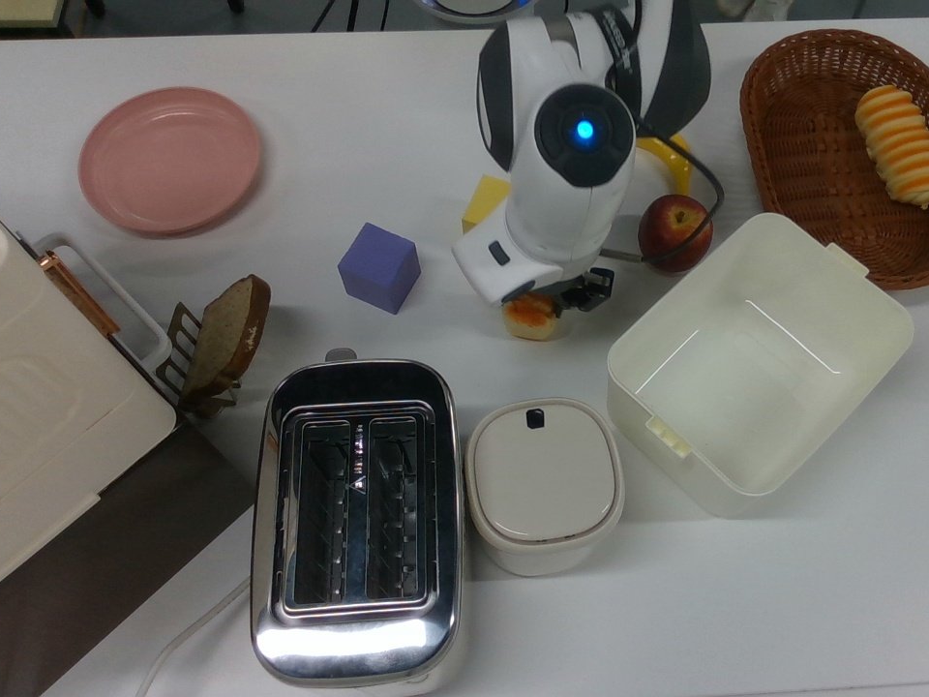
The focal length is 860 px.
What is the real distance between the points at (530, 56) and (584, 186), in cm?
11.1
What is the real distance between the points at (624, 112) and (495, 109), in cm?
10.1
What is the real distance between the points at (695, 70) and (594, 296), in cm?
25.2
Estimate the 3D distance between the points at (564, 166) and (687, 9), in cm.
18.1
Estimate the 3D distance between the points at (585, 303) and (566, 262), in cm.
16.5
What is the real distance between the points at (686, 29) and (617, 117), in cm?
11.6
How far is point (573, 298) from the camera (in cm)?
86.7
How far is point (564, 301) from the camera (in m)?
0.85
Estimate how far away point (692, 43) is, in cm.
63.9
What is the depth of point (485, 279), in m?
0.70
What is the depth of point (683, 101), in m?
0.65
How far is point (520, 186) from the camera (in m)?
0.61
